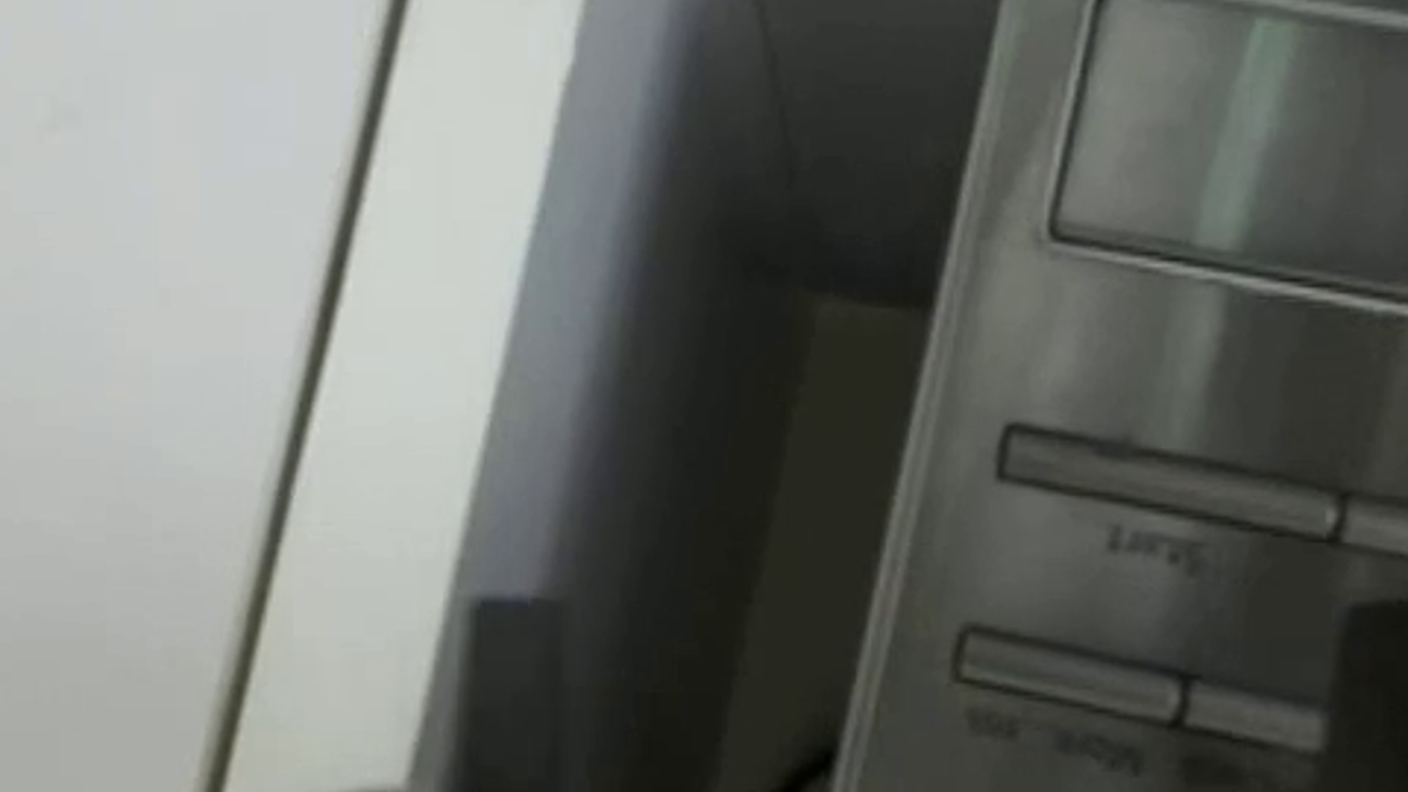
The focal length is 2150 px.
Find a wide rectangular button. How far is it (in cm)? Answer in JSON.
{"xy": [1042, 462], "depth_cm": 22.3}
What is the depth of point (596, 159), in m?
0.248
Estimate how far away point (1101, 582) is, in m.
0.221
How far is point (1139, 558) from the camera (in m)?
0.221
